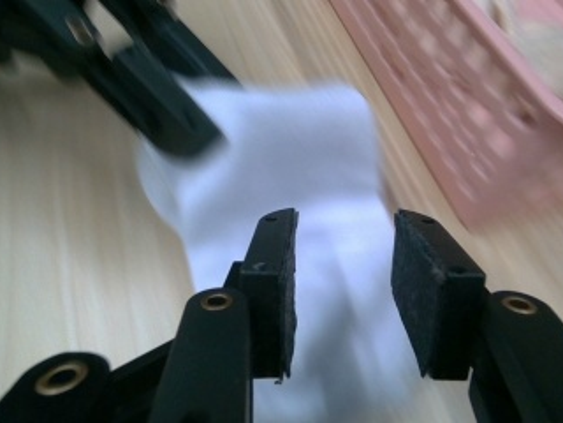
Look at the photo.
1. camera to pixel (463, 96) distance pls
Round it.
15 centimeters
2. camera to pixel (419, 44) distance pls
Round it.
17 centimeters
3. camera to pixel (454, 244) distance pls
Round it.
8 centimeters
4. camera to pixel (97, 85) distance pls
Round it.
12 centimeters
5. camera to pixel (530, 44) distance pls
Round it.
20 centimeters
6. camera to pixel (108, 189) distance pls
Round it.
19 centimeters
